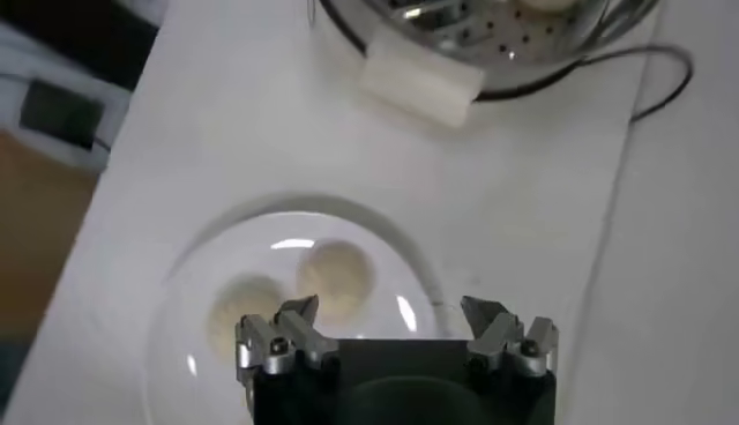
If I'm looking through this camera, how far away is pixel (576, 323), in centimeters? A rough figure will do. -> around 46 centimeters
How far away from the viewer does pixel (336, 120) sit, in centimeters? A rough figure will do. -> around 43 centimeters
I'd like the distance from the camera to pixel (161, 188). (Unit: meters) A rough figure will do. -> around 0.41 meters
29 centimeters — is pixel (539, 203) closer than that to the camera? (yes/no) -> no
